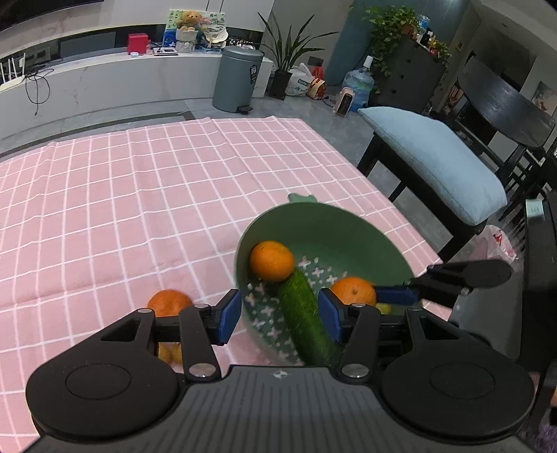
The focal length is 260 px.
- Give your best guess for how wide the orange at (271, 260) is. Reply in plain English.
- Best guess: 1.7 inches.
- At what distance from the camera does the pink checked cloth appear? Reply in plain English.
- Roughly 11.3 inches.
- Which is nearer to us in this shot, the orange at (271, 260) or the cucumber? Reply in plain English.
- That would be the cucumber.
